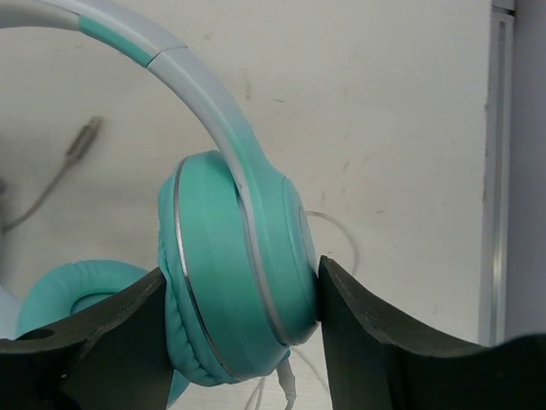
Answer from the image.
Tell me if the point at (519, 254) is farther away than the point at (147, 403). Answer: yes
The point at (14, 120) — depth? Answer: 35.7 cm
Find the distance between the point at (358, 25) and the camera. Answer: 43.5 cm
